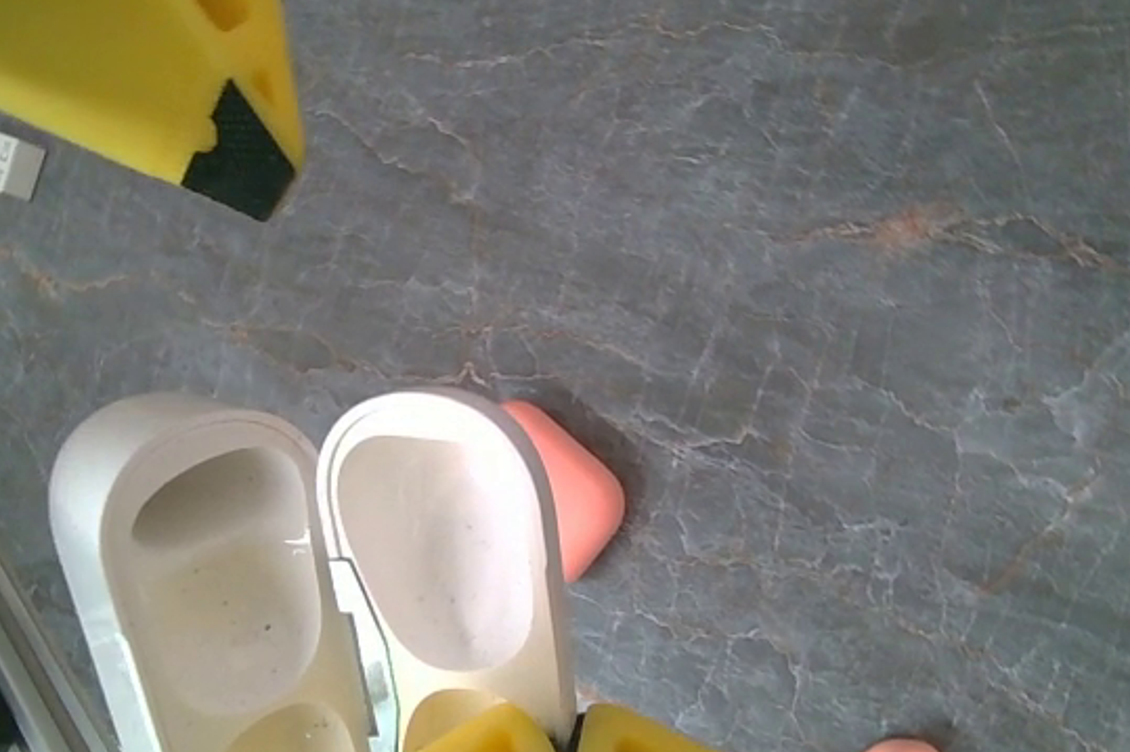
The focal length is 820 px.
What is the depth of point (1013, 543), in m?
0.212
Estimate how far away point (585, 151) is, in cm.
28.5
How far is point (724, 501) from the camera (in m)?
0.249
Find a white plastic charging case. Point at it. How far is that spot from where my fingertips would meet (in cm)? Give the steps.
Where the fingertips would meet: pixel (577, 749), depth ~ 9.3 cm
White plastic charging case: pixel (210, 595), depth ~ 7.9 cm
Forward = object depth - fingertip depth = 7.9 - 9.3 = -1.4 cm
Right of the fingertips ~ -3.6 cm
Down from the fingertips ~ -2.0 cm
Total distance = sqrt(forward**2 + right**2 + down**2) = sqrt((-1.4)**2 + (-3.6)**2 + (-2.0)**2) = 4.3 cm
